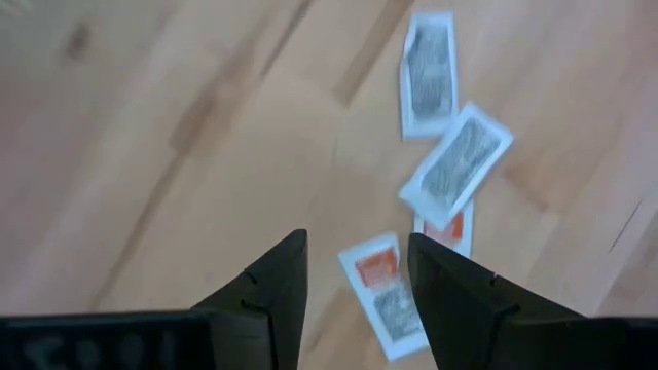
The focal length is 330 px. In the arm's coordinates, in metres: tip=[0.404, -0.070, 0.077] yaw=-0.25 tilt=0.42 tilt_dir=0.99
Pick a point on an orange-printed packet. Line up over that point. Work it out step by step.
Orange-printed packet: at (455, 236)
Where the gripper would land: (334, 231)
Offset right in the picture ≈ 0.064 m
Offset up in the picture ≈ -0.003 m
Picture right, in the arm's axes = (cos(yaw), sin(yaw)) = (cos(-0.25), sin(-0.25)) = (0.969, -0.247)
Picture up, in the arm's axes = (-sin(yaw), cos(yaw)) = (0.247, 0.969)
Move = offset right × picture right + offset up × picture up = 0.064 × (0.969, -0.247) + (-0.003) × (0.247, 0.969) = (0.061, -0.019) m
Goal = tip + move = (0.404, -0.070) + (0.061, -0.019) = (0.465, -0.089) m
Length of the move = √(0.061² + (-0.019)²) = 0.064 m
Lined up before the move (within 0.02 m)? 0.064 ≥ 0.02, so no
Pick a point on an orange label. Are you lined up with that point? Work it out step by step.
Orange label: at (377, 266)
Where the gripper would land: (334, 231)
Offset right in the picture ≈ 0.022 m
Offset up in the picture ≈ -0.019 m
Picture right, in the arm's axes = (cos(yaw), sin(yaw)) = (cos(-0.25), sin(-0.25)) = (0.969, -0.247)
Picture up, in the arm's axes = (-sin(yaw), cos(yaw)) = (0.247, 0.969)
Move = offset right × picture right + offset up × picture up = 0.022 × (0.969, -0.247) + (-0.019) × (0.247, 0.969) = (0.017, -0.024) m
Goal = tip + move = (0.404, -0.070) + (0.017, -0.024) = (0.421, -0.094) m
Length of the move = √(0.017² + (-0.024)²) = 0.029 m
Lined up (within 0.02 m)? 0.029 ≥ 0.02, so no
